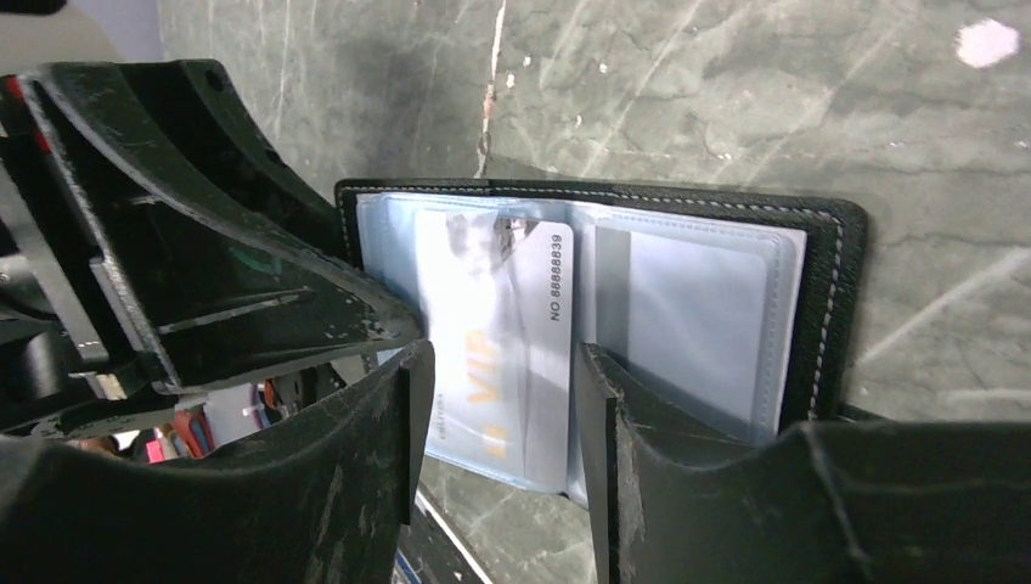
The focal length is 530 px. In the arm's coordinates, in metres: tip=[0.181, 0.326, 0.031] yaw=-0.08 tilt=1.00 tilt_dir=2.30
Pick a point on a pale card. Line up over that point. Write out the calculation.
Pale card: at (505, 341)
Spot straight below the gripper: (534, 346)
Error right in the image ≈ -0.010 m
Error up in the image ≈ -0.001 m
Image right, in the arm's axes = (cos(yaw), sin(yaw)) = (cos(-0.08), sin(-0.08)) = (0.997, -0.080)
Image up, in the arm's axes = (-sin(yaw), cos(yaw)) = (0.080, 0.997)
Move = error right × image right + error up × image up = -0.010 × (0.997, -0.080) + (-0.001) × (0.080, 0.997) = (-0.010, 0.000) m
Goal = tip + move = (0.181, 0.326) + (-0.010, 0.000) = (0.171, 0.326) m
Distance to move = √((-0.010)² + 0.000²) = 0.010 m
Lined up before moving (within 0.02 m)? 0.010 < 0.02, so yes
